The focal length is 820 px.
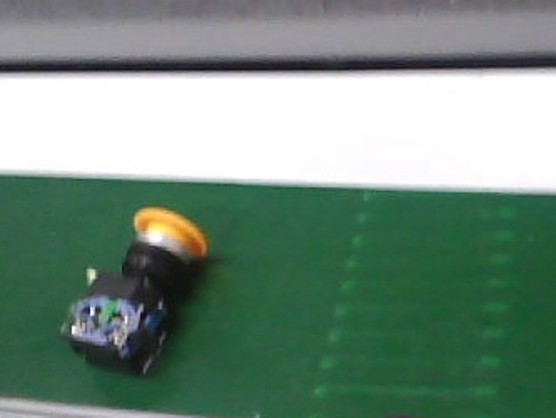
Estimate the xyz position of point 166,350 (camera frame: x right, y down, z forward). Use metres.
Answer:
(-0.054, 0.068, 0.403)

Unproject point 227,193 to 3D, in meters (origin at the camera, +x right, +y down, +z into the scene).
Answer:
(-0.027, -0.009, 0.463)

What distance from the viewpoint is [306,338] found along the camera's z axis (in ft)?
1.270

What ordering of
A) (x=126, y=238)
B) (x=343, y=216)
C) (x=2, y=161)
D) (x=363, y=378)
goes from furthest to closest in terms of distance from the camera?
(x=2, y=161) > (x=126, y=238) > (x=343, y=216) > (x=363, y=378)

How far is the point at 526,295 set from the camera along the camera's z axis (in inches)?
14.61

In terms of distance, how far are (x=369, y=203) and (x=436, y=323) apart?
85 mm

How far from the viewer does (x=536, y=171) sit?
507mm

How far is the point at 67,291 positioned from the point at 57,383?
0.056m

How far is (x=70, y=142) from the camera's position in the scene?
62.0 centimetres

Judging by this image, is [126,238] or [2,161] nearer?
[126,238]

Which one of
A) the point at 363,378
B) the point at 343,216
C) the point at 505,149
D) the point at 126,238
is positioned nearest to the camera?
the point at 363,378

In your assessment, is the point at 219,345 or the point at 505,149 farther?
the point at 505,149

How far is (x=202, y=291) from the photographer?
0.422m

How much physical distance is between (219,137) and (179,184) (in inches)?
4.73

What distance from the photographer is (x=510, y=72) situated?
574 millimetres

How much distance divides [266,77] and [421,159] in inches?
5.96

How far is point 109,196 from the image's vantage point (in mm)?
483

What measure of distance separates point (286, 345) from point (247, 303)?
0.112 feet

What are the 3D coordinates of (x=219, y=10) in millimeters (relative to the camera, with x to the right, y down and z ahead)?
(-40, -139, 601)

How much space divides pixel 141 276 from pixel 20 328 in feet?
0.242

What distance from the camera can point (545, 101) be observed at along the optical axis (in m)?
0.547

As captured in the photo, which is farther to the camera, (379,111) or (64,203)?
(379,111)

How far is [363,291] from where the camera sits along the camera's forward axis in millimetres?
397
